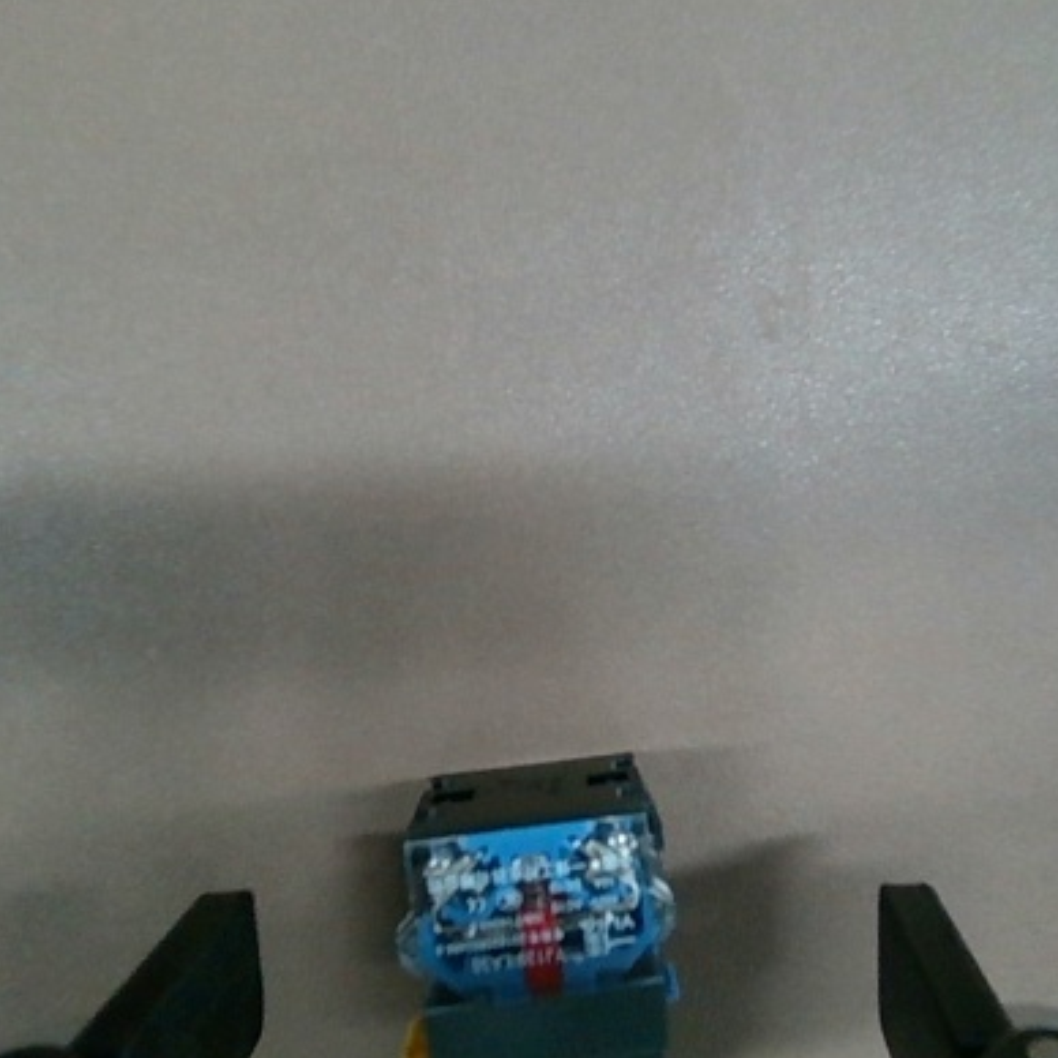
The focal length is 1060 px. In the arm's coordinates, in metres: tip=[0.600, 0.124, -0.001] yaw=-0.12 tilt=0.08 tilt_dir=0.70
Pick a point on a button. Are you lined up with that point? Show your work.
Button: pixel (533, 914)
Spot straight below the gripper: (569, 906)
Offset right in the picture ≈ -0.005 m
Offset up in the picture ≈ 0.008 m
Picture right, in the arm's axes = (cos(yaw), sin(yaw)) = (cos(-0.12), sin(-0.12)) = (0.993, -0.120)
Picture up, in the arm's axes = (-sin(yaw), cos(yaw)) = (0.120, 0.993)
Move = offset right × picture right + offset up × picture up = -0.005 × (0.993, -0.120) + 0.008 × (0.120, 0.993) = (-0.004, 0.009) m
Goal = tip + move = (0.600, 0.124) + (-0.004, 0.009) = (0.596, 0.133) m
Distance to move = √((-0.004)² + 0.009²) = 0.010 m
Lined up (within 0.02 m)? 0.010 < 0.02, so yes
